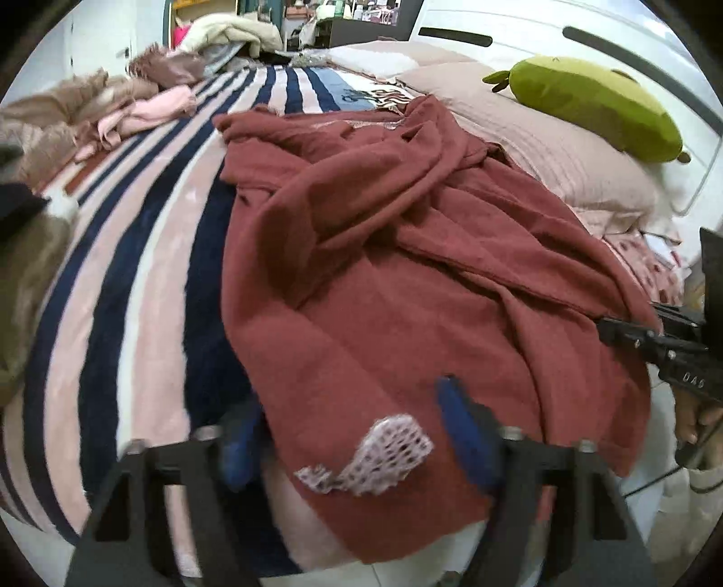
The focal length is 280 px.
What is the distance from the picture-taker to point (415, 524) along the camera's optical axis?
0.078 metres

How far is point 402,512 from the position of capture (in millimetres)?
80

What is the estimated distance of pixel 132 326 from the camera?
0.115m

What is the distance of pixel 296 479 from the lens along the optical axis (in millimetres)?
87

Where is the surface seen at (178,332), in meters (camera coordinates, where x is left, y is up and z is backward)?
(0.091, -0.013, -0.119)

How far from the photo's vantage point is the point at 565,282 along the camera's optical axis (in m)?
0.150

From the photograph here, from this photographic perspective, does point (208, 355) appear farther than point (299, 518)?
Yes

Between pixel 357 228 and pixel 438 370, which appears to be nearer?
pixel 438 370

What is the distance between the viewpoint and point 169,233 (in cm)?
16.1

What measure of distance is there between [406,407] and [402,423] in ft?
0.089

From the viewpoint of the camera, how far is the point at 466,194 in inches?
7.50

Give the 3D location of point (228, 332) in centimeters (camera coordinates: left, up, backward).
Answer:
(5.7, -1.2, -11.2)

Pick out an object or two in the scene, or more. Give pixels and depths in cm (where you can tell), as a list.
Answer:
- bed (135,253): 14.6 cm
- red garment (407,253): 15.5 cm
- green plush toy (592,105)

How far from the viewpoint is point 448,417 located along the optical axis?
0.096 m

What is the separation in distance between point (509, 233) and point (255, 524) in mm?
225

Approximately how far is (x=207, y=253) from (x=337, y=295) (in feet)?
0.295

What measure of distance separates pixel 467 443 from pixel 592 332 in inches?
5.14

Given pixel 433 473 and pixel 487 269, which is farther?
pixel 487 269
